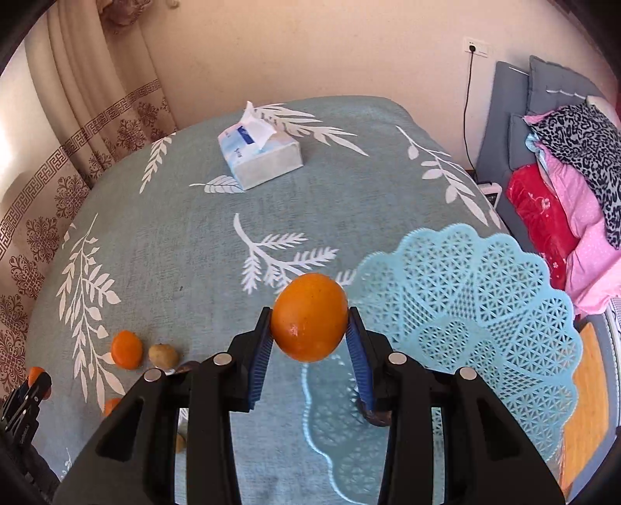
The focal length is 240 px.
sensor-to-orange fruit at column 309, row 314 distance - 103 millimeters.
width across the orange fruit at column 309, row 314 - 36 millimeters.
the pale blue lattice basket depth - 173 millimeters.
